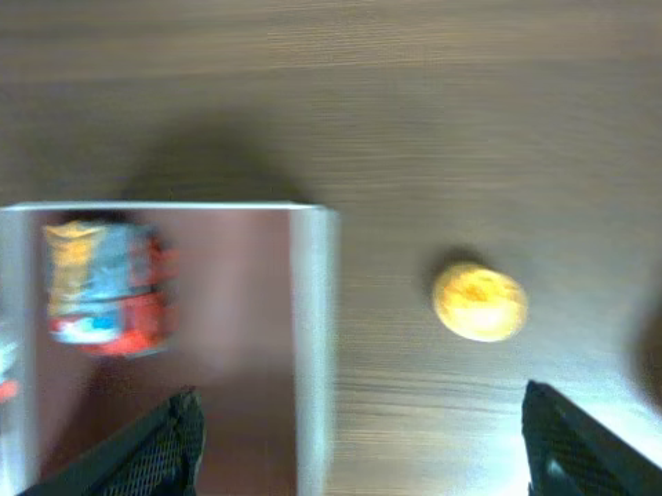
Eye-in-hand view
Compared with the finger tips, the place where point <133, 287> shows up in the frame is higher.
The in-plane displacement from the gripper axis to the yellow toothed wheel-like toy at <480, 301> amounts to 3.5 inches right and 3.8 inches down.
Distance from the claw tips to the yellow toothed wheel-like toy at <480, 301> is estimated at 9.5 inches.
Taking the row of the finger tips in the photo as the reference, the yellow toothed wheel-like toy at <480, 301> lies above it.
